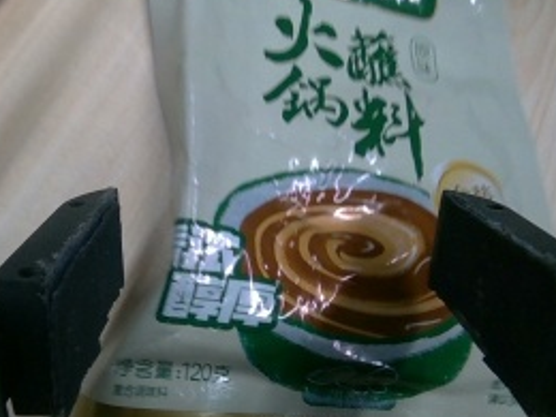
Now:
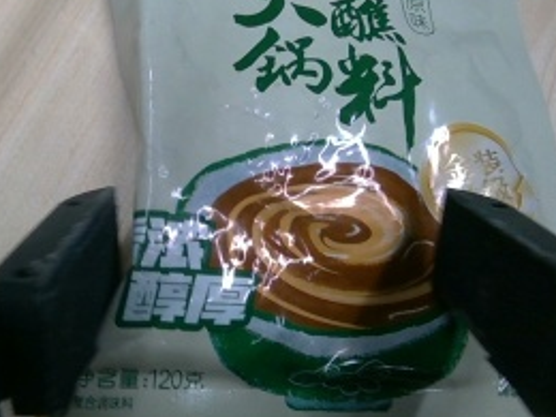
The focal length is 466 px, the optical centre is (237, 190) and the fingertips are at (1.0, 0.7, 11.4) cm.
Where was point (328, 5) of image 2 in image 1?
[345, 49]
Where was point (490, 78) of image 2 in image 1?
[485, 121]
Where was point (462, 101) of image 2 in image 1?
[461, 141]
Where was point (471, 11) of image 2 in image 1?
[471, 61]
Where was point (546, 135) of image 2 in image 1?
[532, 173]
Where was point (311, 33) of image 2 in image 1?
[330, 73]
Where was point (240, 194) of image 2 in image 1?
[267, 211]
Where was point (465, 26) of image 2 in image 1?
[465, 74]
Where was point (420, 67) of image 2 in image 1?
[424, 110]
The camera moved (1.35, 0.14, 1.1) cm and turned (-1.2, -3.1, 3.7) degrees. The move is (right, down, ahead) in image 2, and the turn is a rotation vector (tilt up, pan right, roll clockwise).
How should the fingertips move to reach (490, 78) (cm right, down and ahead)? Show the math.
In image 1: (485, 121)
Lens distortion: small
Without the rotation = (485, 121) rotated by (1.2, 3.1, -3.7) degrees = (514, 91)
Parallax in x = 514 - 490 = 24 px
Pixels from centre = 514 - 237 = 277 px
Depth = (focal length · move right - pixels from centre · move ahead) / parallax = (466 · 1.35 - 277 · 1.1) / 24 = (629.1 - 304.7) / 24 = 324.4 / 24 = 13.5 cm
Right of the camera = (x - centre x) · depth / focal length = (490 - 237) · 13.5 / 466 = 7.3 cm
Down from the camera = (y - centre y) · depth / focal length = (78 - 190) · 13.5 / 466 = -3.2 cm
Offset = (right, down, depth) - fingertips = (7.3, -3.2, 13.5) - (1.0, 0.7, 11.4) = (6.3, -3.9, 2.1) cm
Is that point where the fingertips would close? no
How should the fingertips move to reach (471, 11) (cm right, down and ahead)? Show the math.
In image 1: (471, 61)
Lens distortion: small
Without the rotation = (471, 61) rotated by (1.2, 3.1, -3.7) degrees = (496, 30)
Parallax in x = 496 - 471 = 25 px
Pixels from centre = 496 - 237 = 259 px
Depth = (focal length · move right - pixels from centre · move ahead) / parallax = (466 · 1.35 - 259 · 1.1) / 25 = (629.1 - 284.9) / 25 = 344.2 / 25 = 13.8 cm
Right of the camera = (x - centre x) · depth / focal length = (471 - 237) · 13.8 / 466 = 6.9 cm
Down from the camera = (y - centre y) · depth / focal length = (11 - 190) · 13.8 / 466 = -5.3 cm
Offset = (right, down, depth) - fingertips = (6.9, -5.3, 13.8) - (1.0, 0.7, 11.4) = (5.9, -6.0, 2.4) cm
Is that point where the fingertips would close? no
